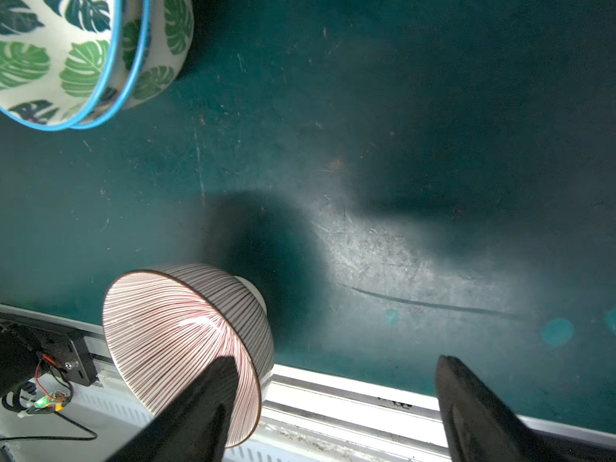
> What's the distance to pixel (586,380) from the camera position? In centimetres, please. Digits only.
13.0
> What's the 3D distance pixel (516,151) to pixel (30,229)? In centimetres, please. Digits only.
42.6
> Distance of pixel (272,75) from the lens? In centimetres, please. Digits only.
14.9
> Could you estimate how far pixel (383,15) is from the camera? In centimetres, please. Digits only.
12.1
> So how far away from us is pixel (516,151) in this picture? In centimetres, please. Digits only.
11.5
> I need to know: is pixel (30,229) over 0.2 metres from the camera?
Yes.
